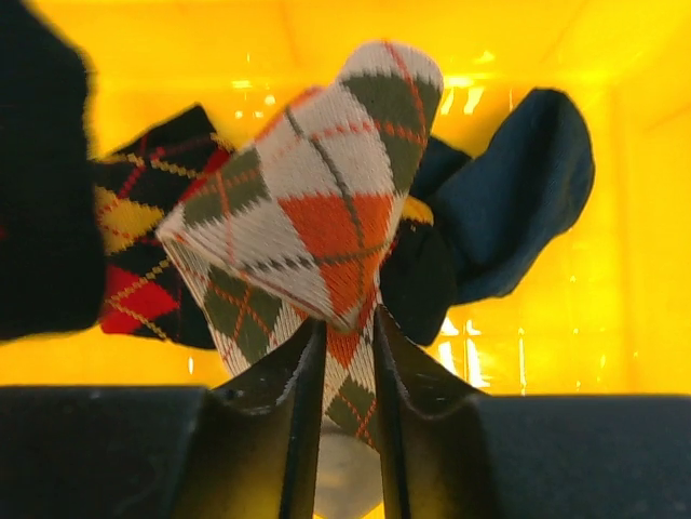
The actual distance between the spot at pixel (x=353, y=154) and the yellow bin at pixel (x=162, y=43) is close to thirteen centimetres.
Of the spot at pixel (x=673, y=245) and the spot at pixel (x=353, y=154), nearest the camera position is the spot at pixel (x=353, y=154).
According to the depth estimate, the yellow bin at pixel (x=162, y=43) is nineteen centimetres from the camera.
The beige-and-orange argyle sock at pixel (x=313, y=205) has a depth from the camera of twelve centimetres.
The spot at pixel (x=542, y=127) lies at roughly twenty centimetres from the camera.
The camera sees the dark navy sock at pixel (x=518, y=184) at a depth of twenty centimetres.
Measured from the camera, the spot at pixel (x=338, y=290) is thirteen centimetres away.
